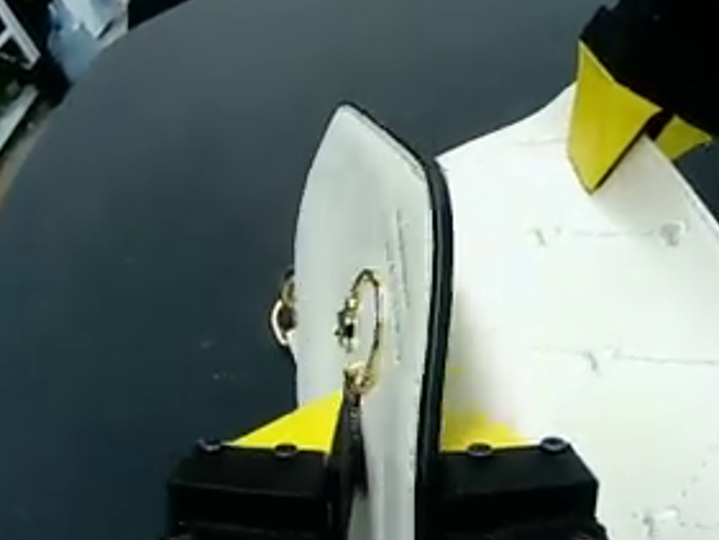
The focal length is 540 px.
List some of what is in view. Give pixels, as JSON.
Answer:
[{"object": "white bag", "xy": [640, 364]}]

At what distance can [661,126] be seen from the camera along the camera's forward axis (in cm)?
13.6

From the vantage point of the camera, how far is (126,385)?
0.249 m

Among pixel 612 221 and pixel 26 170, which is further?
pixel 26 170

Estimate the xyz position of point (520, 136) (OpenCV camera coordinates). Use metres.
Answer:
(0.055, -0.045, 0.177)

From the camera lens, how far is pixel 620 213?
5.64 inches

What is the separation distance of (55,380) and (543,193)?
27.1cm

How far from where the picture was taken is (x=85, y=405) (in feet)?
0.821

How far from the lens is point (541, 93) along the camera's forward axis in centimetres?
26.5

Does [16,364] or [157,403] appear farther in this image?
[16,364]

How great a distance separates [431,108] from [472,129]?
0.034 metres

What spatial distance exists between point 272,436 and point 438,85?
25.1 centimetres

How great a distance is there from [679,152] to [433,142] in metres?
0.146

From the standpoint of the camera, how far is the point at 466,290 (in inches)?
6.43

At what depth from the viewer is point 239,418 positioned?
0.706ft

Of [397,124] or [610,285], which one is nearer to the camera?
[610,285]

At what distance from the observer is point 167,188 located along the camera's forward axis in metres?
0.342

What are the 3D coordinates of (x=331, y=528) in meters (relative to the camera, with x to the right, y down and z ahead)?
(-0.005, 0.043, 0.083)
